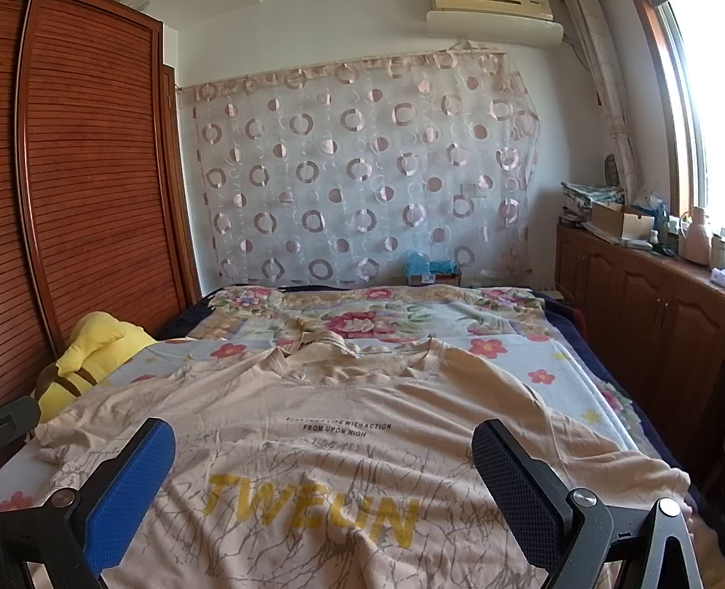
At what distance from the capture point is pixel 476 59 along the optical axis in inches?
67.73

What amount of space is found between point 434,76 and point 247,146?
1.22 meters

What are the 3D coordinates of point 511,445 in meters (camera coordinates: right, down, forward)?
(0.044, 0.041, 0.088)

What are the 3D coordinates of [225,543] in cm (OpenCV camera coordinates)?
(-9.1, 17.2, 18.6)

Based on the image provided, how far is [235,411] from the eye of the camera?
34.3cm

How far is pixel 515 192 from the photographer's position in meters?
1.93

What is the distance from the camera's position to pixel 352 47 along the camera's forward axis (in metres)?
1.79

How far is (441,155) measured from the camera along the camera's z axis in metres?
1.94

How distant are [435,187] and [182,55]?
1962 mm

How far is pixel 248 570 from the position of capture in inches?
6.69

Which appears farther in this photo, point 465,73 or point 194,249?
point 194,249

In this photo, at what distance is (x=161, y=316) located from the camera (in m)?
1.22

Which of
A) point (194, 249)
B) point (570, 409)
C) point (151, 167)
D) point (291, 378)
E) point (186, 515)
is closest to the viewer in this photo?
point (186, 515)

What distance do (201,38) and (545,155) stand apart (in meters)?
2.38

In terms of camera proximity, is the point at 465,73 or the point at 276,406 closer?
the point at 276,406

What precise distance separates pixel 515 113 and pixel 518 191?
1.590ft

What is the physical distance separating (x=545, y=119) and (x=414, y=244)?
119.9 centimetres

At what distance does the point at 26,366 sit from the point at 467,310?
143.7 centimetres

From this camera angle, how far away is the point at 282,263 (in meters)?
2.22

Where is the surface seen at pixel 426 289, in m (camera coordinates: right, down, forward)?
(0.274, -0.023, 1.507)

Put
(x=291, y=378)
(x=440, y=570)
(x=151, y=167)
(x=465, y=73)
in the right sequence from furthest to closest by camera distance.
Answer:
(x=465, y=73), (x=151, y=167), (x=291, y=378), (x=440, y=570)

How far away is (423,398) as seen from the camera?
1.162 ft

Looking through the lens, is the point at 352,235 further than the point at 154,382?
Yes
